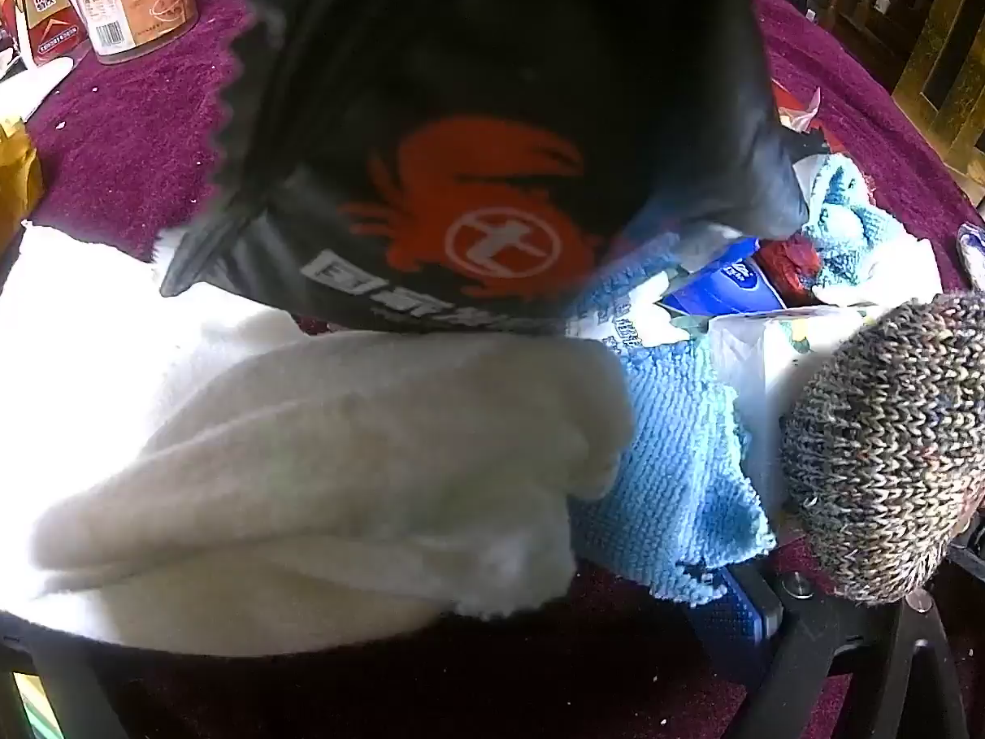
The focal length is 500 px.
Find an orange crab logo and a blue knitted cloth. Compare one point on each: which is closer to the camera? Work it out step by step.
Orange crab logo: pixel (456, 211), depth ≈ 5.0 cm
Blue knitted cloth: pixel (682, 513), depth ≈ 7.2 cm
Comparison: 5.0 < 7.2
Answer: orange crab logo
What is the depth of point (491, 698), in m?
0.086
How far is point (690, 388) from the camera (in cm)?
8.2
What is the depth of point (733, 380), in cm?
8.9
